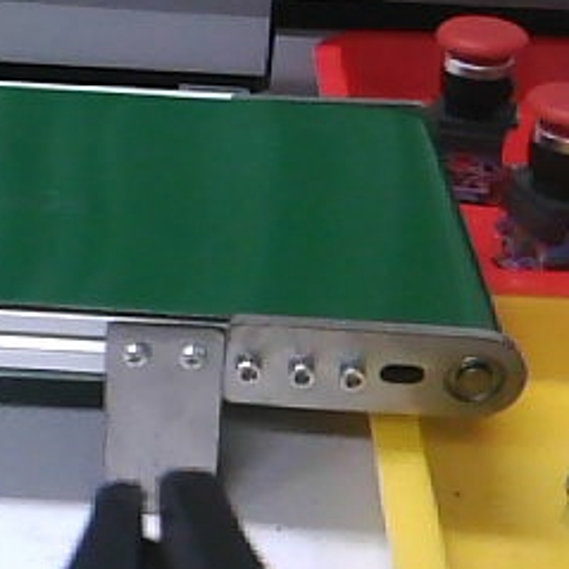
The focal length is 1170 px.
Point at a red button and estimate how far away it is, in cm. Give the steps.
Location: (479, 39)
Endpoints: (436, 39), (527, 39)
Size in pixels = 527 - 436 = 91 px
True size ~ 3.7 cm
Depth = focal length * true size / size in pixels = 1170 * 3.7 / 91 = 47.6 cm
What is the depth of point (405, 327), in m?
0.32
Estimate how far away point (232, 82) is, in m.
0.64
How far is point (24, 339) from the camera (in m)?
0.33
